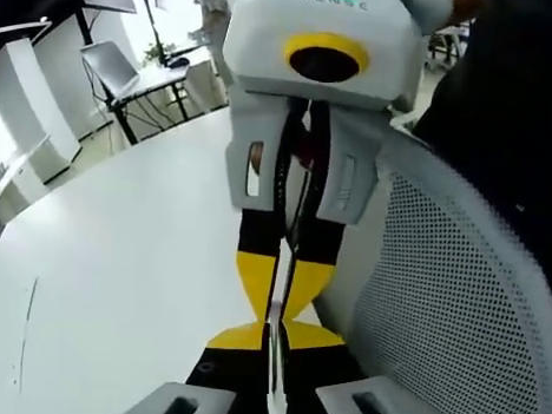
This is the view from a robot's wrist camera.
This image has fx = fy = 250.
### Locate a white table with one point. Format: JSON
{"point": [109, 311]}

### Out of pixel (x=275, y=155) and pixel (x=444, y=210), which one is the farther away? Format: JSON
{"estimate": "pixel (x=444, y=210)"}

### What is the distance between pixel (x=184, y=224) and pixel (x=323, y=178), measured point to point (inches)? Roughly is fine. Format: JSON
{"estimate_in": 13}

